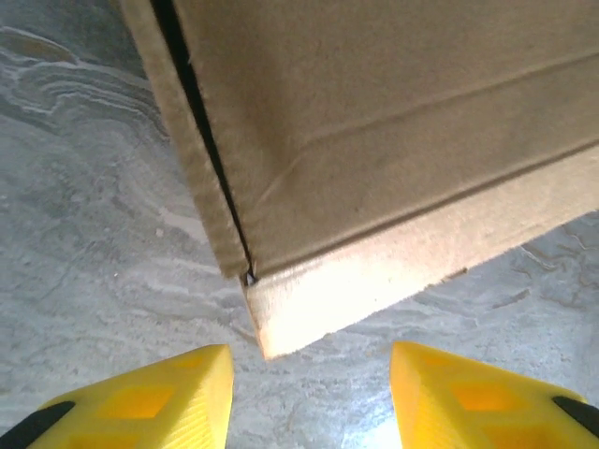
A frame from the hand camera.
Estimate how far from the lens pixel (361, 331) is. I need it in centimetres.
16.4 cm
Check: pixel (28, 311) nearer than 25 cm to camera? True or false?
True
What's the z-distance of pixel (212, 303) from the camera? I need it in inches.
5.2 in
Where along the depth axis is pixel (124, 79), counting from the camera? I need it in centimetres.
9.7 cm
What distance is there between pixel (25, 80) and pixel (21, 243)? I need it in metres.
0.045 m
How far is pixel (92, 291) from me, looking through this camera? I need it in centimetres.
11.6 cm
